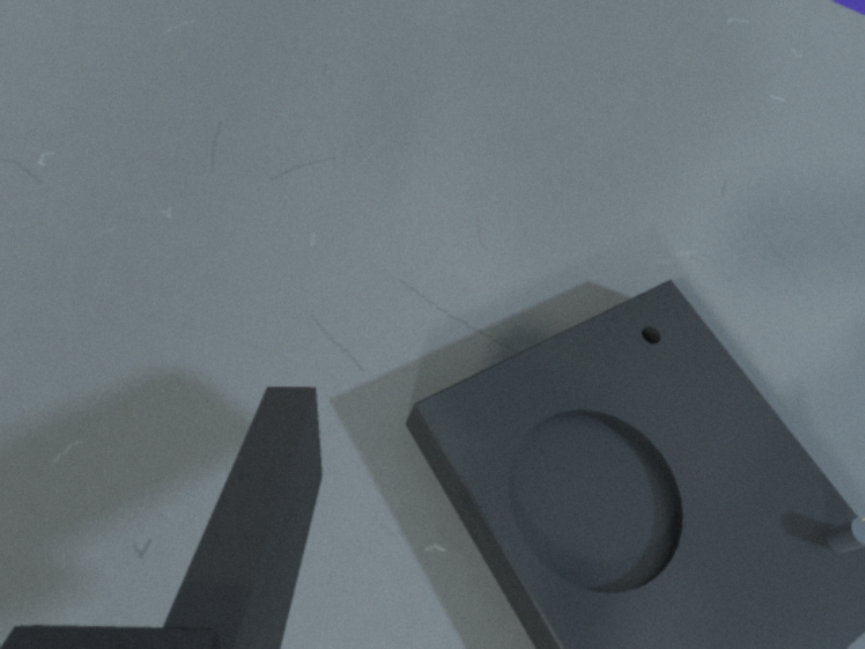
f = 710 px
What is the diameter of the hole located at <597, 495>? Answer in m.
0.040
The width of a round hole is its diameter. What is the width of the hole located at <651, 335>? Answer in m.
0.005
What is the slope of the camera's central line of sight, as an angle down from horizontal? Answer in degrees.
59
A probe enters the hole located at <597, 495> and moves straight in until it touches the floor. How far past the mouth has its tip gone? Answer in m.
0.004
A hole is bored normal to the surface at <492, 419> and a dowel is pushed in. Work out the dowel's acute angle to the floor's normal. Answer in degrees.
0
